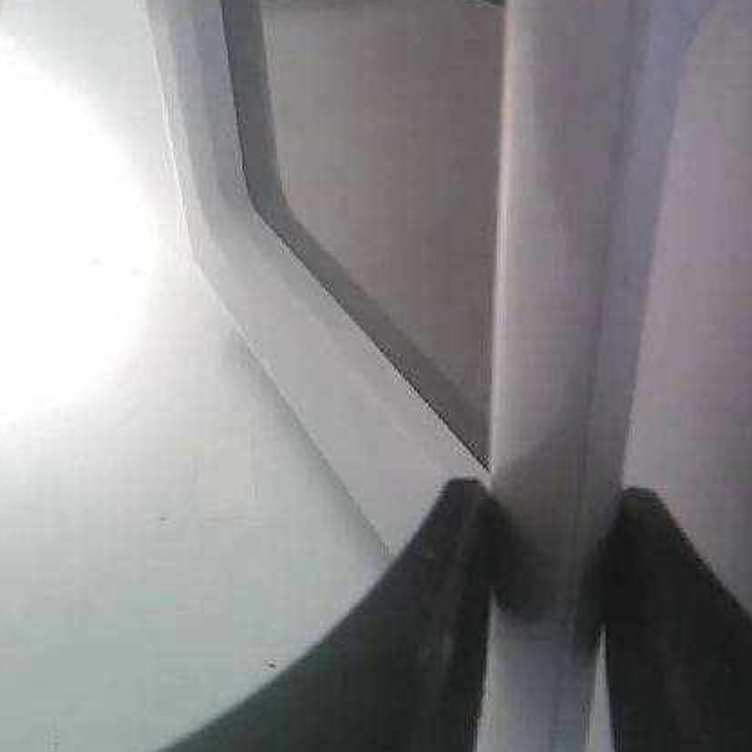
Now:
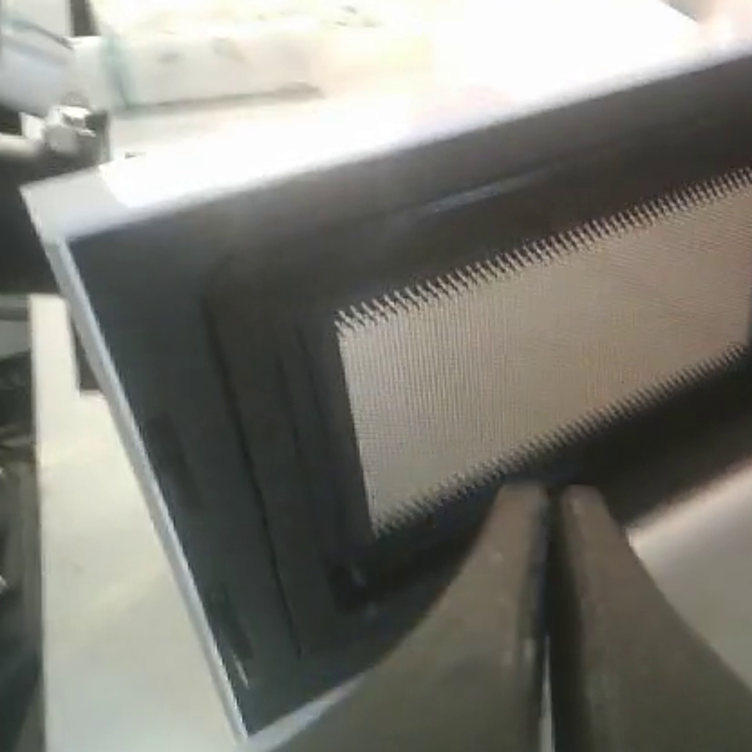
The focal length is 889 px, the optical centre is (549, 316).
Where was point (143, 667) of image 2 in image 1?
out of view
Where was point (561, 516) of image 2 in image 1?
on the gripper
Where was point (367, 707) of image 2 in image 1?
on the gripper
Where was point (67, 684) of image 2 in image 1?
out of view
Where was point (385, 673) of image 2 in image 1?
on the gripper
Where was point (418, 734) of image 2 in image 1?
on the gripper
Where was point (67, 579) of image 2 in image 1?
out of view
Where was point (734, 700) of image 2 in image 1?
on the gripper
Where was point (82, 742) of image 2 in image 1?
out of view
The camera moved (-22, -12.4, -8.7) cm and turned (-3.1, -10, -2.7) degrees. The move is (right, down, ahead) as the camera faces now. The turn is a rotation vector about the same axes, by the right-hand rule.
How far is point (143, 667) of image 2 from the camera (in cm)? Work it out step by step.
Match in image 1: out of view, so can't triangulate
Estimated depth ~ 41.1 cm
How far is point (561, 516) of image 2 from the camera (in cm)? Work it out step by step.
Match in image 1: it moves with the camera, so can't triangulate
Estimated depth ~ 10.6 cm
